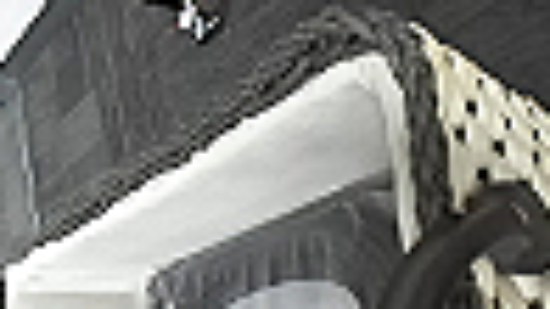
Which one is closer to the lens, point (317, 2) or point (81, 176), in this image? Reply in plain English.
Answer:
When point (317, 2) and point (81, 176) are compared by distance to the camera, the closer is point (317, 2).
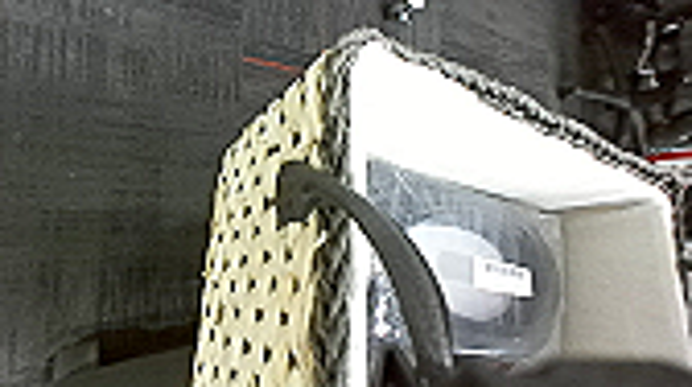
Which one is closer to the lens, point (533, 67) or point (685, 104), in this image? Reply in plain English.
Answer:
When point (533, 67) and point (685, 104) are compared by distance to the camera, the closer is point (685, 104).
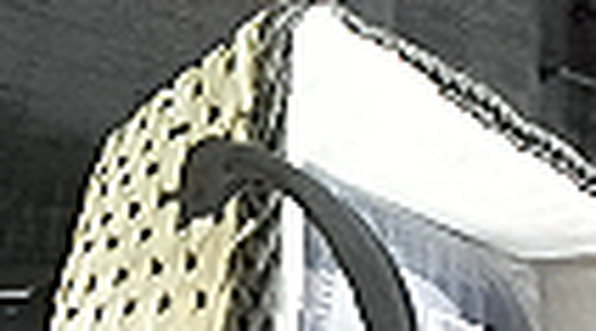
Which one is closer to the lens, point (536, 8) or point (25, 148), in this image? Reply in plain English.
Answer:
When point (536, 8) and point (25, 148) are compared by distance to the camera, the closer is point (25, 148).
